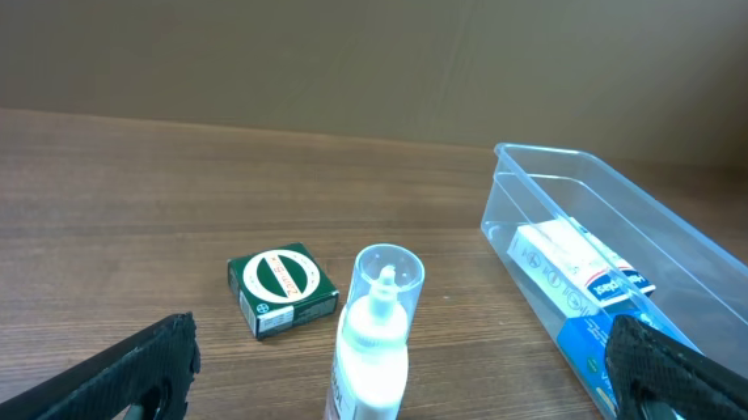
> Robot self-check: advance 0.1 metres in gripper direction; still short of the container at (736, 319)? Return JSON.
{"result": true}
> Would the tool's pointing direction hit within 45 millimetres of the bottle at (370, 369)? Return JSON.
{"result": false}
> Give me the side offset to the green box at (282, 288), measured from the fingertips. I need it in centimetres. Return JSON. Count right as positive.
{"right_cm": -8.9}
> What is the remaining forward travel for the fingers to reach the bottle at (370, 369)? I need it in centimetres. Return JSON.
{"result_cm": 5.6}
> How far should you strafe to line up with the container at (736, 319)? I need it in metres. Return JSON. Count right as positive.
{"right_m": 0.253}
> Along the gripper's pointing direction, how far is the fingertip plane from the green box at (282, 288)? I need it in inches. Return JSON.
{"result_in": 6.9}
